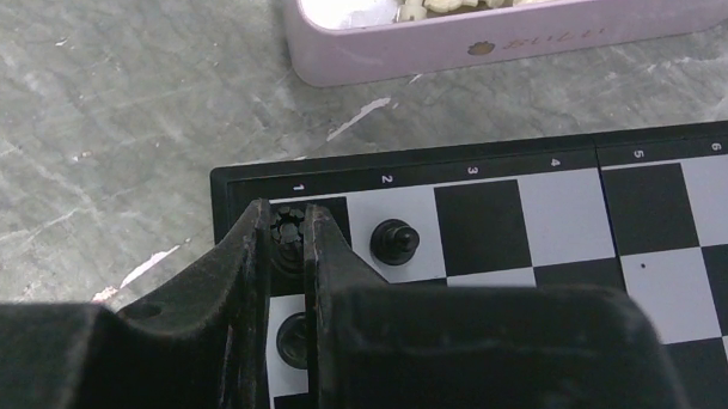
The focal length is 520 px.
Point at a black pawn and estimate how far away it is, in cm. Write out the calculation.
Location: (396, 237)
Edges: (373, 232), (413, 252)
Size in the image = √((413 - 373)² + (252 - 232)²) = 45 px
True size ≈ 1.5 cm
Distance from the camera = focal length × true size / size in the image = 520 × 1.5 / 45 = 17.3 cm
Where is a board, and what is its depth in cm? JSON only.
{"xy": [659, 213], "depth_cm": 18.9}
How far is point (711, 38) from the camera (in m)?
0.222
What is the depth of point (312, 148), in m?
0.202
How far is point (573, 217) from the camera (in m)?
0.187
